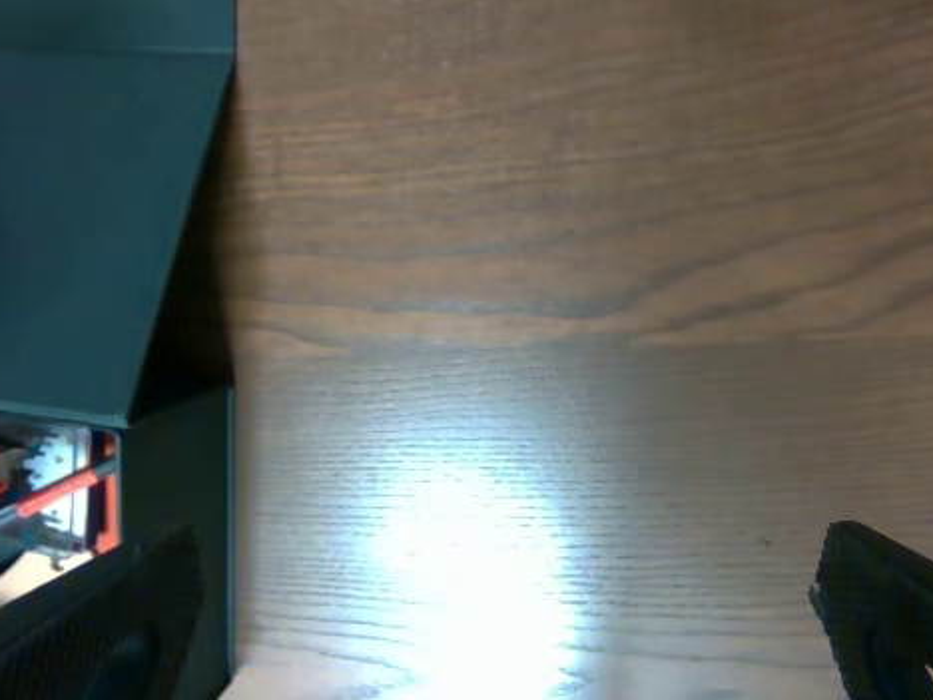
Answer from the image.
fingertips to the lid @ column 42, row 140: 32.8 centimetres
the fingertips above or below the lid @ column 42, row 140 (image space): below
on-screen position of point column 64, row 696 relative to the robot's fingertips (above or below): below
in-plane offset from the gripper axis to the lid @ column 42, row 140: left 22.0 centimetres / up 3.0 centimetres
